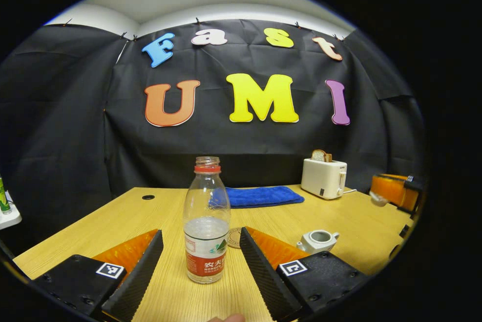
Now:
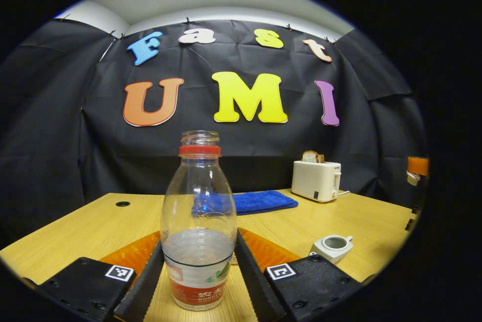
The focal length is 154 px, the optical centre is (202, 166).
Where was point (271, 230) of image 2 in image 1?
[276, 222]
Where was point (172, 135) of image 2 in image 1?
[191, 135]
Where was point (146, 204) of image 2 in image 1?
[170, 196]
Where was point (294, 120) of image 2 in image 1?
[305, 119]
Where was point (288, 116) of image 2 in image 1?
[299, 115]
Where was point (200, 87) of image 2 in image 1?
[216, 89]
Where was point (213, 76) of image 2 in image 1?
[227, 78]
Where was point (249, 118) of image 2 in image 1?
[262, 118]
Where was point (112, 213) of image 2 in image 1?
[139, 206]
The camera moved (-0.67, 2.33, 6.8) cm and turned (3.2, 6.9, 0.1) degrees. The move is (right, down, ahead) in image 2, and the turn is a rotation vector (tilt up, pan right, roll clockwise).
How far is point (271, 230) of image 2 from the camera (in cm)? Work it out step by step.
Same point in image 1: (276, 222)
Lens distortion: too large to triangulate
Depth by eye ≈ 30.5 cm
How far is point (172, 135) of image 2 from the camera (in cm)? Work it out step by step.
Same point in image 1: (191, 135)
Lens distortion: too large to triangulate
Depth by eye ≈ 63.0 cm
